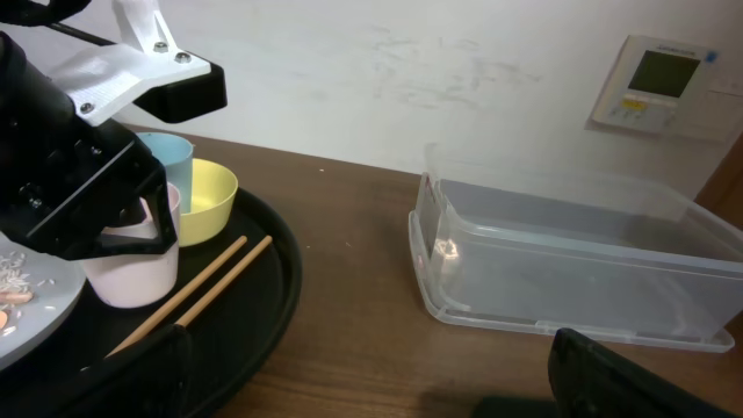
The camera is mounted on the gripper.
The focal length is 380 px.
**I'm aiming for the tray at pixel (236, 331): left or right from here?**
left

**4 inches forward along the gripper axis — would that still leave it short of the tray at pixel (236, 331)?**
yes

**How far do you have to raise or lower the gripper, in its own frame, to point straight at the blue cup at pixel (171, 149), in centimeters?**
down: 2.7 centimeters

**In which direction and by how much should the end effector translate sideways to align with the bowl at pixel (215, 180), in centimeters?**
left: 17.0 centimeters

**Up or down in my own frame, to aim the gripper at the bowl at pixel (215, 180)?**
down

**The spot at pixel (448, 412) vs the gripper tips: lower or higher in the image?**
lower

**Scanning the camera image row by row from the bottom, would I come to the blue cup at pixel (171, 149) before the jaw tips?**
no

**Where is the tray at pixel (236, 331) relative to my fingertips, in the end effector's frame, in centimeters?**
left: 10.2 centimeters, then down: 13.6 centimeters, then forward: 15.1 centimeters

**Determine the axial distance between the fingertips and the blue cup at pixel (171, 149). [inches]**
10.9 inches

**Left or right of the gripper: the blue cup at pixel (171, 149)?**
left

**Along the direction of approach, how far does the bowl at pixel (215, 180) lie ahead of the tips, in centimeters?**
31.6 centimeters

